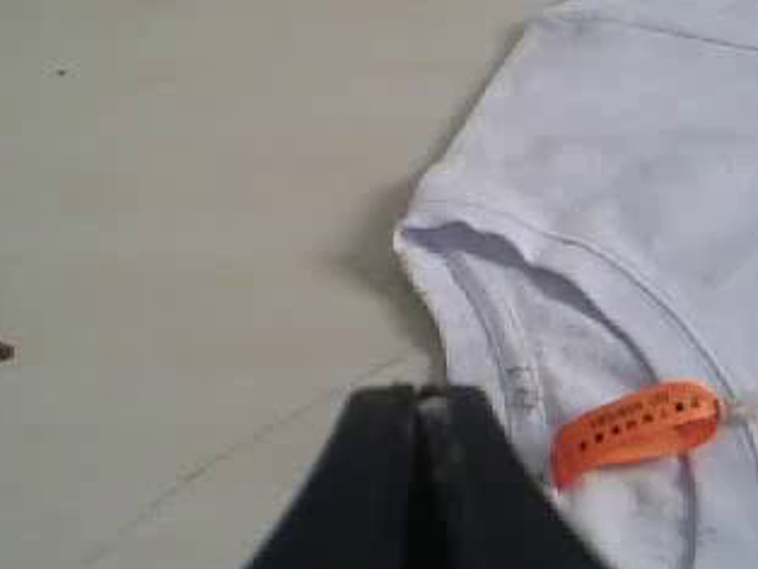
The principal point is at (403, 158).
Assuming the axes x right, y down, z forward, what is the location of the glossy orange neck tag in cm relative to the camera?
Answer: [7.2, 7.1, 32.5]
